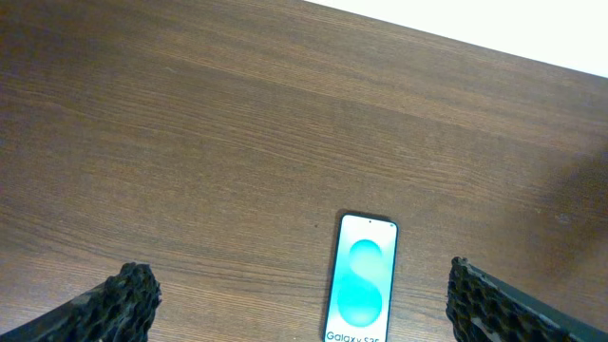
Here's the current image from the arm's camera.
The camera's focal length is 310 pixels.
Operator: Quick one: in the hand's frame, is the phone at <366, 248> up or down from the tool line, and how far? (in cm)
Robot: Down 18.4 cm.
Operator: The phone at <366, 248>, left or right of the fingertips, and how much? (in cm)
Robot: Right 7.8 cm.
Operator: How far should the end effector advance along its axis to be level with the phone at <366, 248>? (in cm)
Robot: About 23.4 cm.
